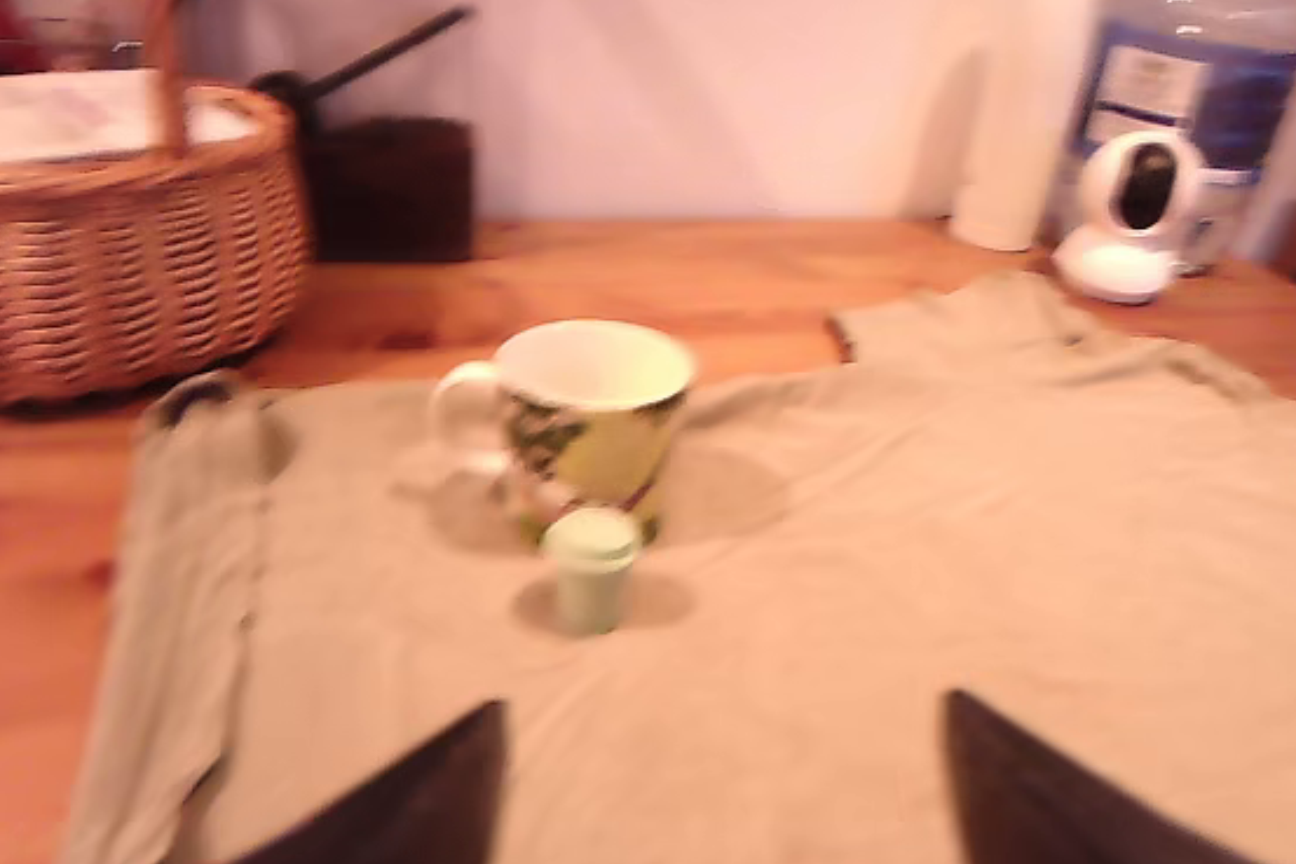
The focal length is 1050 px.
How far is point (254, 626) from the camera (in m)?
0.400
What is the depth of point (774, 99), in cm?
83.3
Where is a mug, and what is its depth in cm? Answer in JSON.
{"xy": [587, 424], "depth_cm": 41.6}
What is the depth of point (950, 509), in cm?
51.9
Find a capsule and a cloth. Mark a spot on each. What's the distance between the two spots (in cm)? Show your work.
Capsule: pixel (591, 570), depth ~ 39.4 cm
Cloth: pixel (858, 696), depth ~ 40.1 cm
Gap in the image plane ~ 11.2 cm
Depth gap = 40.1 - 39.4 = 0.7 cm
Distance = sqrt(gap in the image plane**2 + depth gap**2) = sqrt(11.2**2 + 0.7**2) = 11.2 cm
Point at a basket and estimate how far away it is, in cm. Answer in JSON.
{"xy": [97, 216], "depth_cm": 47.9}
